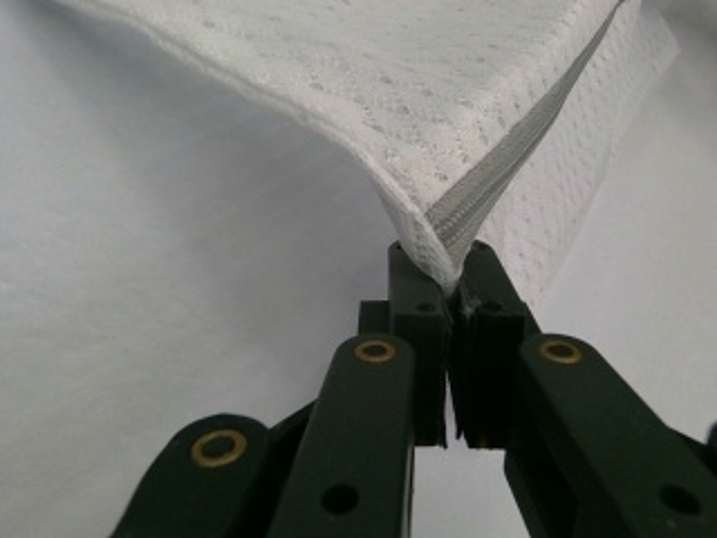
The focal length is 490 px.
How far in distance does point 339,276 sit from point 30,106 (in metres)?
0.079

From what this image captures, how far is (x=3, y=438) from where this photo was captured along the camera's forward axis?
9.3 centimetres

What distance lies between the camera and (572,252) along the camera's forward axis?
0.574 ft

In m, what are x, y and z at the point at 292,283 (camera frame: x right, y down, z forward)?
(-0.016, 0.004, 0.125)

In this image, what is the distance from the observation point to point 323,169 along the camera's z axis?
137 millimetres

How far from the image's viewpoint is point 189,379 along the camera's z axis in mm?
108

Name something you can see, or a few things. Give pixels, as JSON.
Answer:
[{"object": "white mesh", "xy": [384, 77]}, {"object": "grey zipper tape", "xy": [496, 187]}]

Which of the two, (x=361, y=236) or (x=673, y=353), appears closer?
(x=361, y=236)

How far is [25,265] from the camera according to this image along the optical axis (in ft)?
0.331

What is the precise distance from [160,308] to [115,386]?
0.060ft

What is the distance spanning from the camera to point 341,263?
132mm

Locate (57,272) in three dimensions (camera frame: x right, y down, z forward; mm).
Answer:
(-62, 1, 103)

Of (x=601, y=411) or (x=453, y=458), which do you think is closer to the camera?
(x=601, y=411)

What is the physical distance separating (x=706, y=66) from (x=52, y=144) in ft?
1.086

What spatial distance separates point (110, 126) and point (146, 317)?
4.5 centimetres

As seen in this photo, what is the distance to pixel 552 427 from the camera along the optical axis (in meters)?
0.060

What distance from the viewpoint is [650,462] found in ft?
0.165
